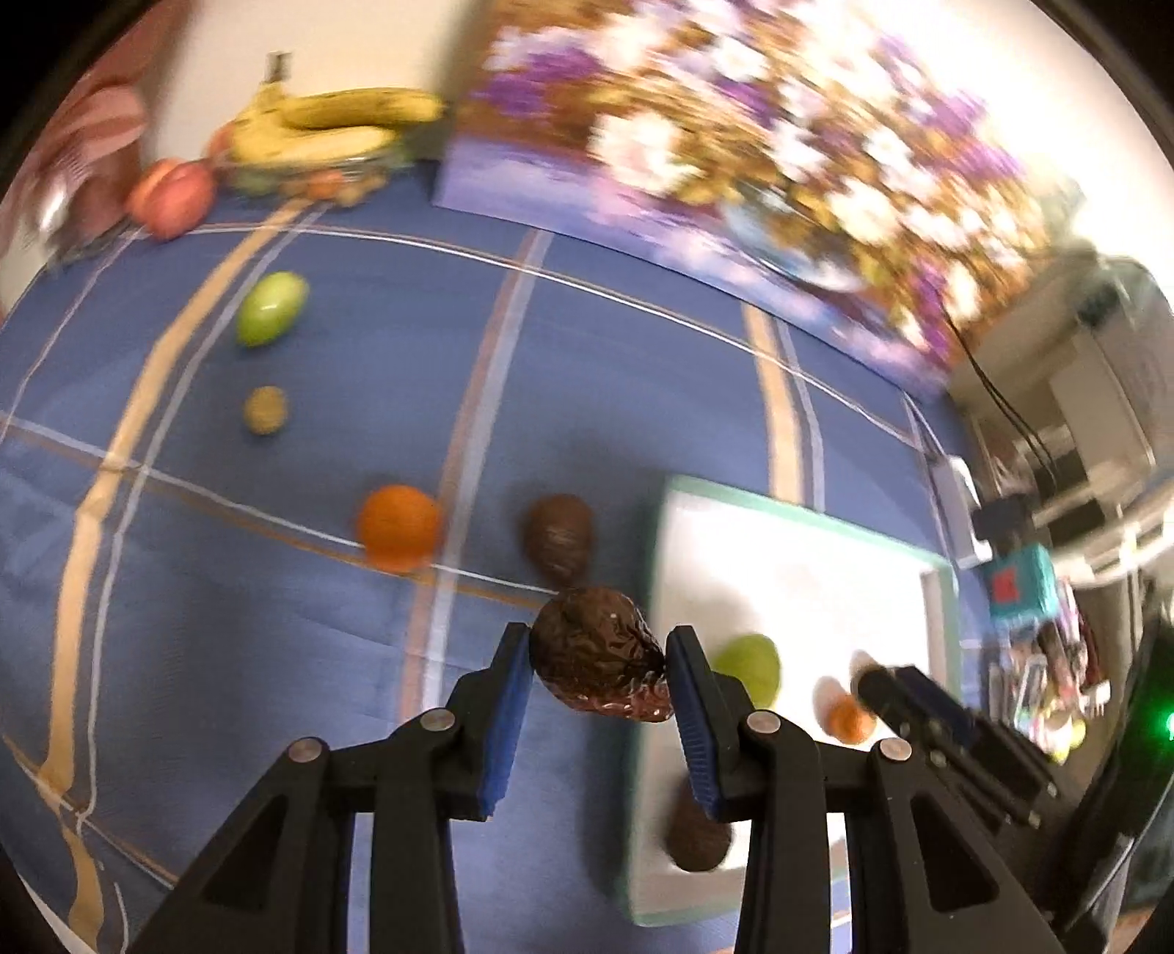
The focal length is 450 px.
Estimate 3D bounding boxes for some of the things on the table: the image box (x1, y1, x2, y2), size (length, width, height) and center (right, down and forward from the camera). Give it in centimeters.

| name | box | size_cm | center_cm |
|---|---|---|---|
| small yellow-brown fruit | [244, 386, 288, 436] | [2.4, 2.3, 1.7] | [-16.8, -3.7, 19.2] |

